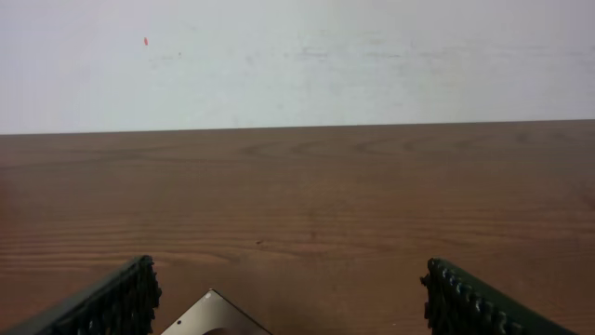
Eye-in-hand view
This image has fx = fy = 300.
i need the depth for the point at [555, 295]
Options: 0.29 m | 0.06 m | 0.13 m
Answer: 0.29 m
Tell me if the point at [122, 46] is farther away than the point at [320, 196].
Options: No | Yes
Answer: Yes
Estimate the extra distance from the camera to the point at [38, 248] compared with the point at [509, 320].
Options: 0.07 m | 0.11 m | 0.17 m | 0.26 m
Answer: 0.26 m
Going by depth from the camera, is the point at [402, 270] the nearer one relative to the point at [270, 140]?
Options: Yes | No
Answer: Yes
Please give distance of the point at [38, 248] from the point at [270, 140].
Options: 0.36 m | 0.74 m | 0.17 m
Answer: 0.36 m
